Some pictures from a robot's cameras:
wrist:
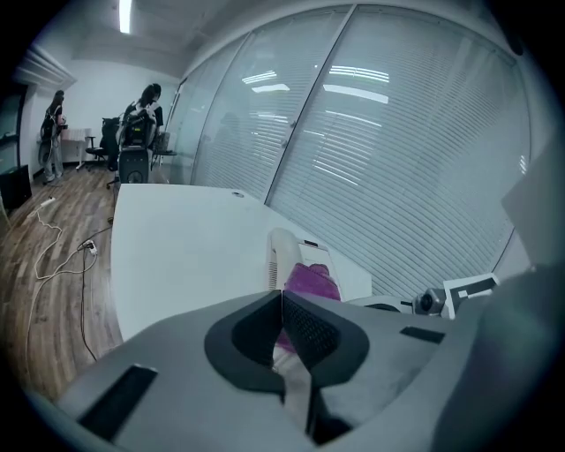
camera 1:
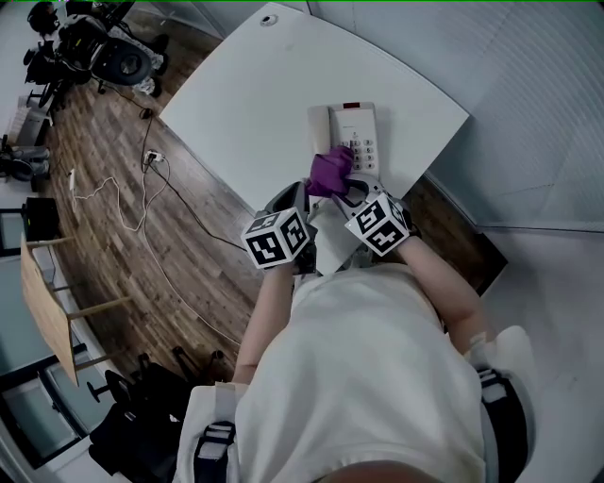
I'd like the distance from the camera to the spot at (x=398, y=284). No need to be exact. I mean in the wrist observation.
~43 cm
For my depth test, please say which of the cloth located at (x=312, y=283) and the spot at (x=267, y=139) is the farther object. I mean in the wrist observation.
the spot at (x=267, y=139)
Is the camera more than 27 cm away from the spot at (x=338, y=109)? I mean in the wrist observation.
yes
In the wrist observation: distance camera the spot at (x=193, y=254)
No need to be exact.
~25 cm
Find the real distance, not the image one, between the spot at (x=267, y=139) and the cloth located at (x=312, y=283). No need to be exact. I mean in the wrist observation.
~78 cm
